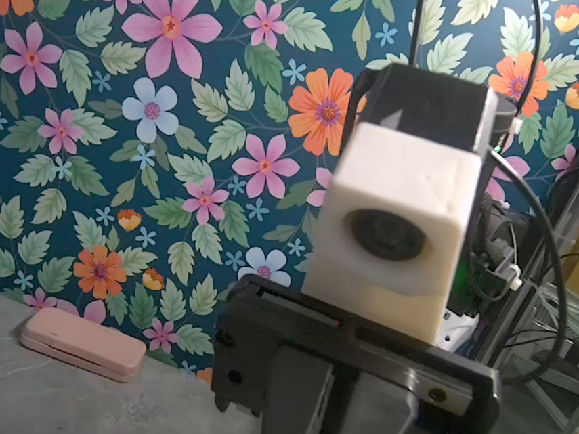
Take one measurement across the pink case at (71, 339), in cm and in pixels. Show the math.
Physical span: about 16.6 cm
Opposite edges: (26, 323), (140, 364)
Apparent span = sqrt((140 - 26)^2 + (364 - 323)^2) = 121 px
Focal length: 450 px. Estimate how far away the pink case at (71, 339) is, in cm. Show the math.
Depth = focal length * physical span / apparent span = 450 * 16.6 / 121 = 61.7 cm
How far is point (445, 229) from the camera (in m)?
0.100
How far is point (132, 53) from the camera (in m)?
0.679
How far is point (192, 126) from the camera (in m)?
0.704
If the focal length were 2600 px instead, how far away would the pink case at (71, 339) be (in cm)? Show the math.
Depth = focal length * physical span / apparent span = 2600 * 16.6 / 121 = 356.7 cm
